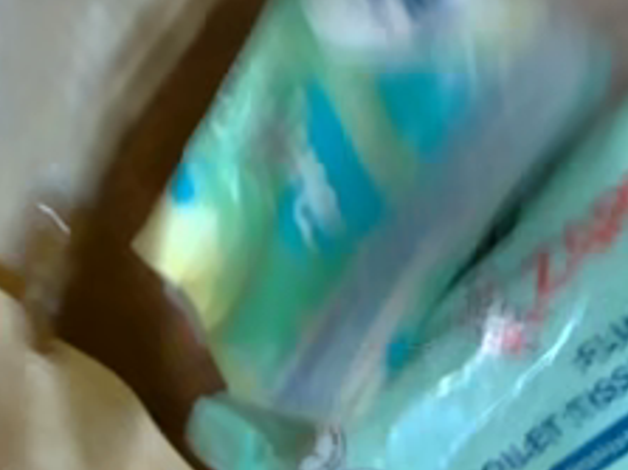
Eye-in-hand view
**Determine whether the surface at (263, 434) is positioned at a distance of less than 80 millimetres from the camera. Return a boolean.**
False

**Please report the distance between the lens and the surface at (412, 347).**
153 millimetres.

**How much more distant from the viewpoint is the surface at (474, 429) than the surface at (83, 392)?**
21 millimetres.

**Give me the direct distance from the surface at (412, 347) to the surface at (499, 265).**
20 millimetres.

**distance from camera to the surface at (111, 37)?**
123 millimetres.

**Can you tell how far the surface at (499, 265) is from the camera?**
148 millimetres.

